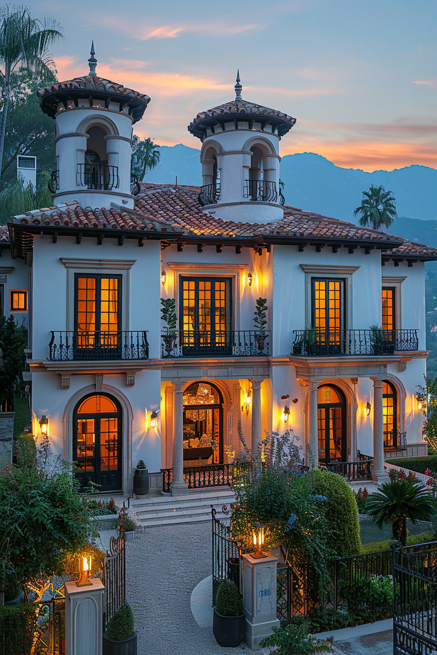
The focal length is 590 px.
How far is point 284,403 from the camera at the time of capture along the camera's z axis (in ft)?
71.8

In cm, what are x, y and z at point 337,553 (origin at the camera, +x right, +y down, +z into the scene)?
(230, 439, 1149)

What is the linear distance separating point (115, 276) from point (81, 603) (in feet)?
39.9

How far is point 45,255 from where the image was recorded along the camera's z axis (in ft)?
61.1

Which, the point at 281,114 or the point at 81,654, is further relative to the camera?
the point at 281,114

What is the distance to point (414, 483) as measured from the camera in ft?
63.6

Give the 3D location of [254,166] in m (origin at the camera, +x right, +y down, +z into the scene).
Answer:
(1.54, -6.91, 25.52)

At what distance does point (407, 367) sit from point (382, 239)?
653cm

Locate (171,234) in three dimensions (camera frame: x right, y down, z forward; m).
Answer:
(-1.51, -3.02, 19.27)

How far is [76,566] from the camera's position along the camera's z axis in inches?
366

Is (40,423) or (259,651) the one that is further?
(40,423)

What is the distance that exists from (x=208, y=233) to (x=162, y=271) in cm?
216

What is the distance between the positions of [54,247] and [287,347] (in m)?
8.92

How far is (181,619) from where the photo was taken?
37.7ft

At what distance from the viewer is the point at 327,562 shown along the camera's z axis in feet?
36.8

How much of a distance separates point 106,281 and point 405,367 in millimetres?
13656

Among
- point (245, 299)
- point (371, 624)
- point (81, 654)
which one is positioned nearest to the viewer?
point (81, 654)

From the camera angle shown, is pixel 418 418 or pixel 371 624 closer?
pixel 371 624

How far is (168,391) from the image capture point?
840 inches

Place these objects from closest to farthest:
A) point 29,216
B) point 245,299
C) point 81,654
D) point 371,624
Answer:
point 81,654, point 371,624, point 29,216, point 245,299

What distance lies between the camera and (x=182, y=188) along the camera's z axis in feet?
90.1

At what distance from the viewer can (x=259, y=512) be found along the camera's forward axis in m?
10.6

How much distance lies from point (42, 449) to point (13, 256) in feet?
30.9
